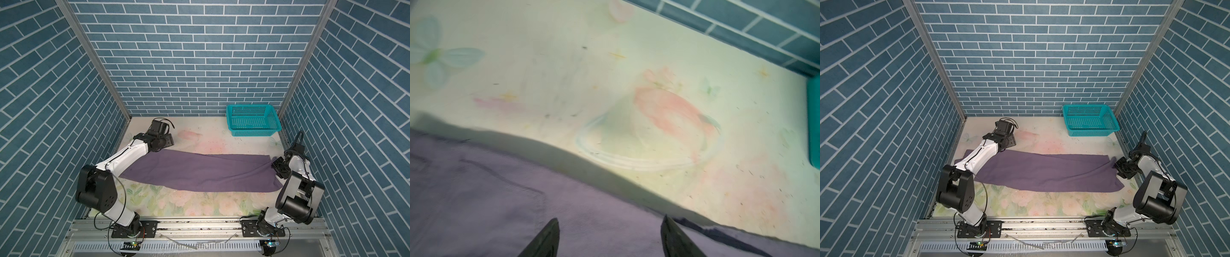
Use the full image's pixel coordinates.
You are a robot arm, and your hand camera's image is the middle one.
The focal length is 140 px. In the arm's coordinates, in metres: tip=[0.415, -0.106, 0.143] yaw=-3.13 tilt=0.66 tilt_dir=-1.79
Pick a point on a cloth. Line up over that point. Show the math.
Cloth: at (476, 200)
Going straight down, the gripper lands at: (592, 190)
Error right in the picture ≈ -0.160 m
Error up in the picture ≈ -0.007 m
Picture right, in the arm's axes = (cos(yaw), sin(yaw)) = (cos(-3.13), sin(-3.13)) = (-1.000, -0.012)
Picture up, in the arm's axes = (-sin(yaw), cos(yaw)) = (0.012, -1.000)
Move = error right × picture right + error up × picture up = -0.160 × (-1.000, -0.012) + (-0.007) × (0.012, -1.000) = (0.160, 0.009) m
Target = tip + move = (0.415, -0.106) + (0.160, 0.009) = (0.575, -0.097) m
Length of the move = √(0.160² + 0.009²) = 0.160 m
Lined up before the move (within 0.02 m)? 0.160 ≥ 0.02, so no
